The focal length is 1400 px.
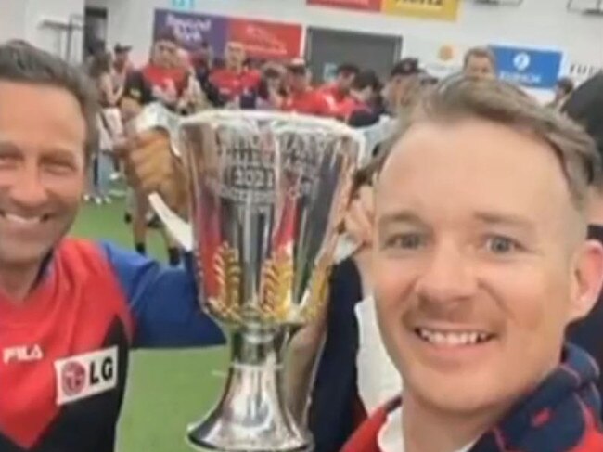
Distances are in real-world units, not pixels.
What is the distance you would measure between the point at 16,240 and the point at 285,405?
36 centimetres

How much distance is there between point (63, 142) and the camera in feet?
5.14

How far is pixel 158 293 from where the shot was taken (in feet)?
5.72

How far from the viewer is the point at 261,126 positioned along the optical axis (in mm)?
1433

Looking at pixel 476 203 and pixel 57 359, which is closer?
pixel 476 203

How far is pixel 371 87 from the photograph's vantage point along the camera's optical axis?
10578 mm

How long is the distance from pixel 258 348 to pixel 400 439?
0.41 metres

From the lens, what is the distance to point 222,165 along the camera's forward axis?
1.44 m

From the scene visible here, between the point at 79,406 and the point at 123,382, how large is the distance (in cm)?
9

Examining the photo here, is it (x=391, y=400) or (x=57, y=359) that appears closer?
(x=391, y=400)

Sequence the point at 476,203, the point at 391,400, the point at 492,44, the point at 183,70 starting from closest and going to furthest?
1. the point at 476,203
2. the point at 391,400
3. the point at 183,70
4. the point at 492,44

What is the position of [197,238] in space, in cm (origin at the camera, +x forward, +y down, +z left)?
(151, 1, 11)

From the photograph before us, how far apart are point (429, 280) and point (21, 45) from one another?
86cm

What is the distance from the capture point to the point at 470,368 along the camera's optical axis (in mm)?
981

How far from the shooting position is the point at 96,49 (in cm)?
1594

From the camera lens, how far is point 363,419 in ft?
5.61

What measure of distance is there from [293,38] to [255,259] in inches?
634

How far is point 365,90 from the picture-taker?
10.6m

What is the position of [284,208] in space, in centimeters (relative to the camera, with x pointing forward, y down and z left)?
(146, -2, 2)

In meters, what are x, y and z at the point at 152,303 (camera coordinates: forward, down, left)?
(1.75, 0.10, 0.19)

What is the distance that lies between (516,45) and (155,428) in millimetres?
12963

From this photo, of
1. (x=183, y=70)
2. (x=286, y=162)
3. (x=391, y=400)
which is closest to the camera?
(x=391, y=400)
